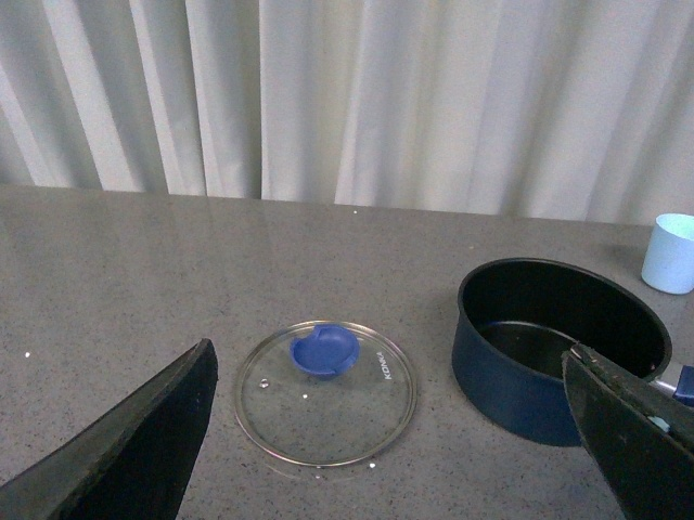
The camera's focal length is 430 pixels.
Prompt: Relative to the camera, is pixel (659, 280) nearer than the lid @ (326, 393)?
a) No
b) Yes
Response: a

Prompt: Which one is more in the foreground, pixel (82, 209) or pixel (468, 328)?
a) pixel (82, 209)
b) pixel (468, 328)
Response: b

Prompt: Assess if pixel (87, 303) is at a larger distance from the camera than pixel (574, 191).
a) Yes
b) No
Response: b

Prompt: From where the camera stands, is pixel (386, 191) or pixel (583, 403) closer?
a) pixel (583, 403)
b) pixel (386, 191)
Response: a

